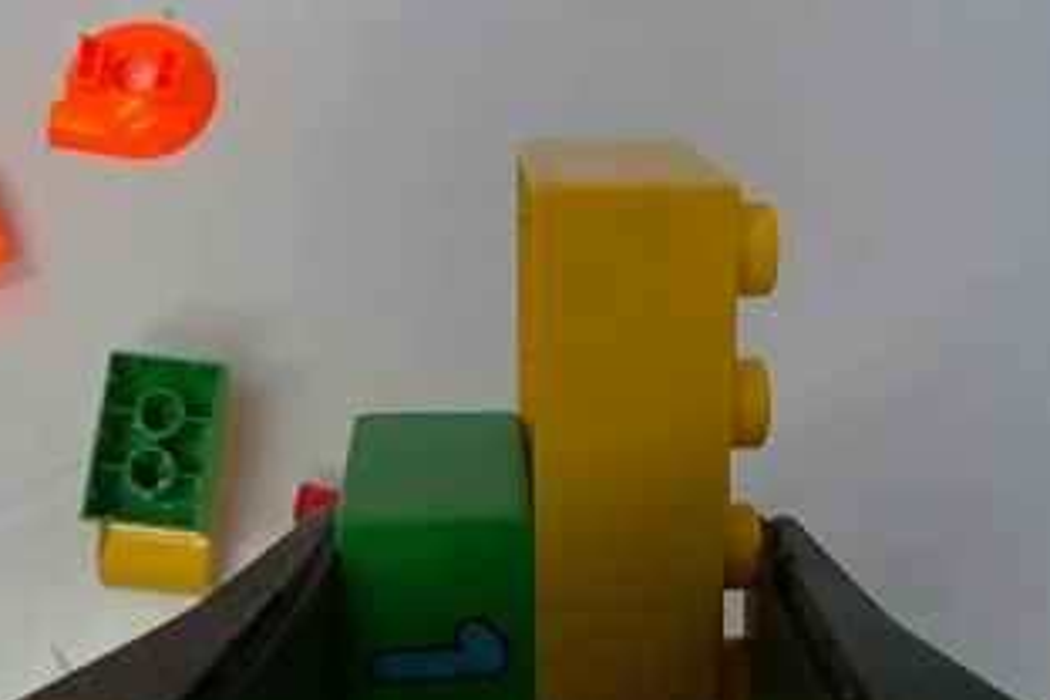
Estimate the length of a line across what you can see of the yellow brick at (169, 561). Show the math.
Actual size: about 3.2 cm
Edge pixels: (100, 555), (214, 565)
Apparent size = sqrt((214 - 100)^2 + (565 - 555)^2) = 114 px
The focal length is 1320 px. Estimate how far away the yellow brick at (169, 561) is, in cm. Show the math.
Depth = focal length * actual size / apparent size = 1320 * 3.2 / 114 = 37.1 cm
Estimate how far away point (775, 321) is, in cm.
43.0
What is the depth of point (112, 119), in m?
0.41
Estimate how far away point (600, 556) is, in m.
0.13
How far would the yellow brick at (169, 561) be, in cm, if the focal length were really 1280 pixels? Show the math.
Depth = focal length * actual size / apparent size = 1280 * 3.2 / 114 = 35.9 cm
